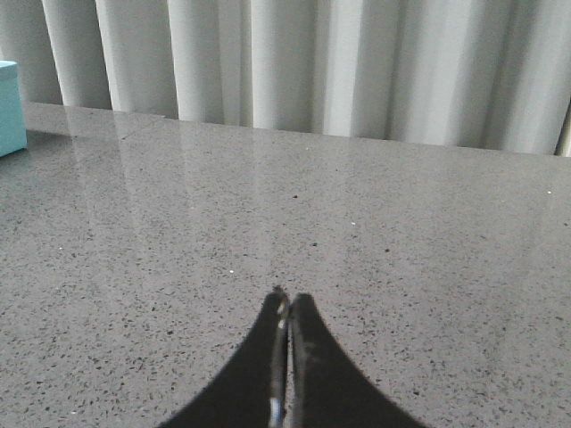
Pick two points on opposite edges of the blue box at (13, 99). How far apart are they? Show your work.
Real size: about 10.7 cm
Opposite edges: (13, 61), (13, 152)
Apparent size = 152 - 61 = 91 px
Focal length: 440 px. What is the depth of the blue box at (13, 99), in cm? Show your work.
Depth = focal length * real size / apparent size = 440 * 10.7 / 91 = 51.7 cm
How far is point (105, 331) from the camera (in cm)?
27.5
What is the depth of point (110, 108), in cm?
74.3
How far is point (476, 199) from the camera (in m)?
0.454
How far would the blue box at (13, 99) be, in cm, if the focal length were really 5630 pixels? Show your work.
Depth = focal length * real size / apparent size = 5630 * 10.7 / 91 = 662.0 cm
